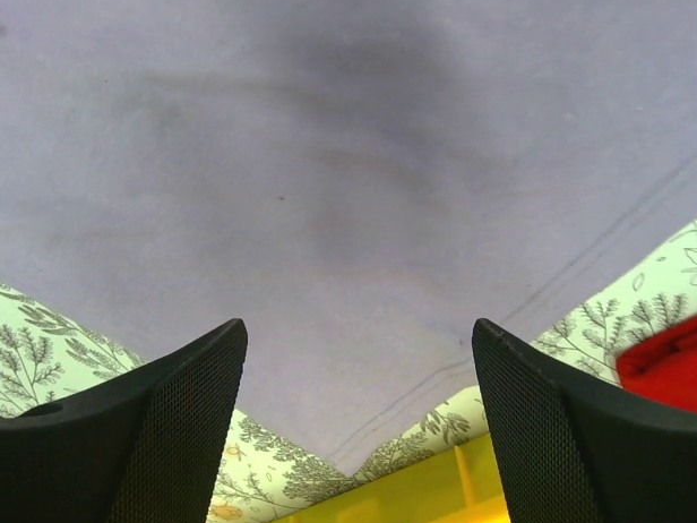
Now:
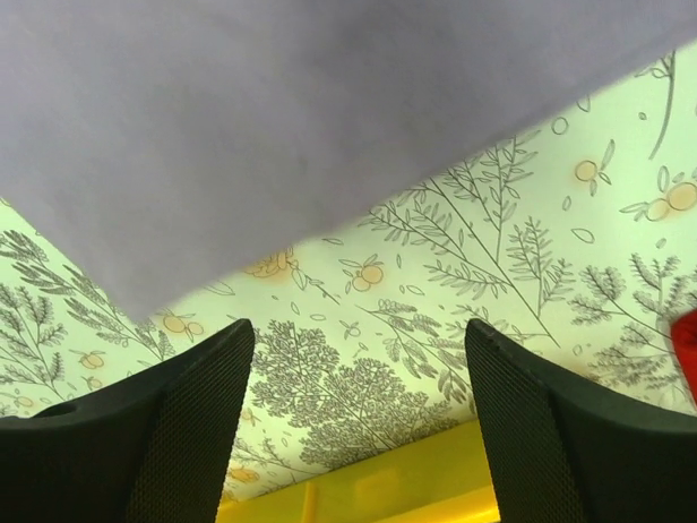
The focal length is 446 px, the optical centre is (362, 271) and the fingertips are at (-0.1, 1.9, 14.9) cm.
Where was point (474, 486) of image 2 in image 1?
[449, 510]
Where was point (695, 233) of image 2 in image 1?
[629, 279]
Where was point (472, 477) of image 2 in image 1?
[447, 502]
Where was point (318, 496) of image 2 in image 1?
out of view
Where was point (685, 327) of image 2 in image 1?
[627, 360]
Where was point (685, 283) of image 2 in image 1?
[625, 322]
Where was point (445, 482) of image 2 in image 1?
[422, 509]
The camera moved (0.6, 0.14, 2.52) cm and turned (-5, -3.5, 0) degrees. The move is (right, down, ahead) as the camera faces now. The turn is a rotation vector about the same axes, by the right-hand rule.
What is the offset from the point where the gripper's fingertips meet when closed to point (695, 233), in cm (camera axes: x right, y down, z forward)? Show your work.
In image 1: (629, 279)
Lens distortion: small
Corrected for the turn = (629, 279) rotated by (5, 3.5, 0) degrees = (668, 240)
Shift in x = 668 - 695 = -27 px
Pixels from centre = 668 - 362 = 306 px
Depth = (focal length * move right - pixels from centre * move ahead) / shift = (446 * 0.6 - 306 * 2.52) / (-27) = (267.6 - 771.12) / (-27) = -503.52 / (-27) = 18.6 cm
Right of the camera: about 14.1 cm
Down from the camera: about -1.6 cm
Offset = (right, down, depth) - fingertips = (14.1, -1.6, 18.6) - (-0.1, 1.9, 14.9) = (14.2, -3.5, 3.7) cm
Between the fingers? no
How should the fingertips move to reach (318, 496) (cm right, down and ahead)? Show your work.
In image 1: out of view, so can't triangulate
Depth: about 28.1 cm
Right of the camera = (x - centre x) * depth / focal length = (318 - 362) * 28.1 / 446 = -2.8 cm
Down from the camera = (y - centre y) * depth / focal length = (496 - 271) * 28.1 / 446 = 14.2 cm
Offset = (right, down, depth) - fingertips = (-2.8, 14.2, 28.1) - (-0.1, 1.9, 14.9) = (-2.7, 12.3, 13.2) cm
Between the fingers? no
